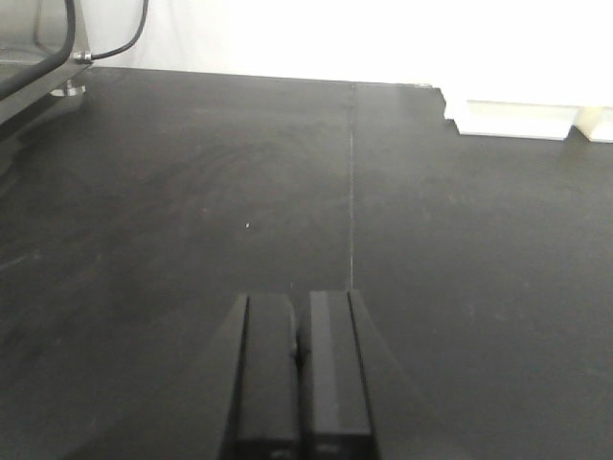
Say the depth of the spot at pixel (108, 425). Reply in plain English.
Close to 25.5 centimeters.

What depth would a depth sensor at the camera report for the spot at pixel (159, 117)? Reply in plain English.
About 62.7 centimeters.

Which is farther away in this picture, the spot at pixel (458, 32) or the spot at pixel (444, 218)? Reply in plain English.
Looks like the spot at pixel (458, 32).

